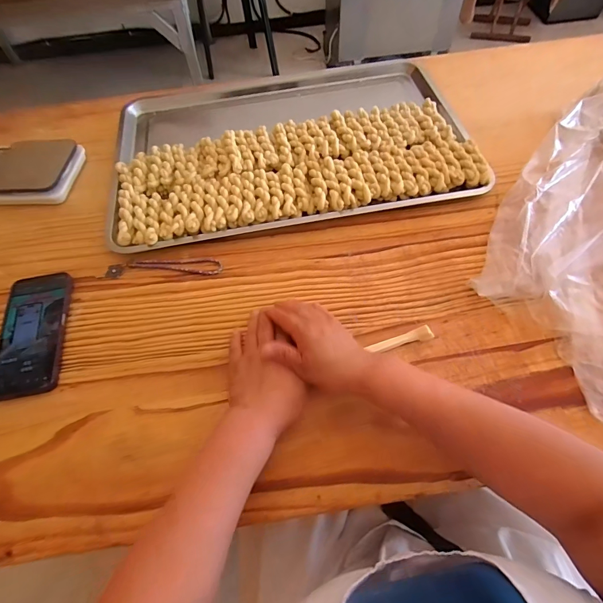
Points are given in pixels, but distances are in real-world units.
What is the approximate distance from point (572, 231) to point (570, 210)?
2.8 cm

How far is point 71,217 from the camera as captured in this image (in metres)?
0.558

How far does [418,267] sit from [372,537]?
326 millimetres

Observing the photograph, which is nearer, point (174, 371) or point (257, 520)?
point (257, 520)

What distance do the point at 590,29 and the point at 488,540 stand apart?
5.874 feet

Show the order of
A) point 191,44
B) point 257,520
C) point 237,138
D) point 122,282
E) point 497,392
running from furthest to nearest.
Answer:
point 191,44, point 237,138, point 122,282, point 497,392, point 257,520

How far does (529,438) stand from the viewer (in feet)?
0.949

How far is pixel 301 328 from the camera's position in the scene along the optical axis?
0.391 meters

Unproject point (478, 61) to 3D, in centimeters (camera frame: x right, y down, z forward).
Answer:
(34.3, -46.7, 72.1)

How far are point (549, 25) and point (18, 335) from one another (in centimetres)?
190.8

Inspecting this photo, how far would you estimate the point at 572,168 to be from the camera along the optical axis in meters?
0.496

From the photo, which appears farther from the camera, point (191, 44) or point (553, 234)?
point (191, 44)

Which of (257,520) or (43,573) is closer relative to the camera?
(257,520)

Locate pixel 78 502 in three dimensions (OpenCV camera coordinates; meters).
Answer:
(-0.219, 0.197, 0.364)

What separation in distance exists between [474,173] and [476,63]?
0.357 metres

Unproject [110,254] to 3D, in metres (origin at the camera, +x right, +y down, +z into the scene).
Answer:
(-0.263, -0.065, 0.514)

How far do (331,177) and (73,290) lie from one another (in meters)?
0.380

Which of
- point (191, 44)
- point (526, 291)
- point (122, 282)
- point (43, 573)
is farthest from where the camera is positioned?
point (191, 44)

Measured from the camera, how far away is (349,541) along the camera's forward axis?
43.2cm

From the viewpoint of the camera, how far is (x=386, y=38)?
4.855 feet

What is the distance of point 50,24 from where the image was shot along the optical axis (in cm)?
164.7

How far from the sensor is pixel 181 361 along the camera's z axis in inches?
17.28

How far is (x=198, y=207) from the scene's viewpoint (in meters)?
0.521
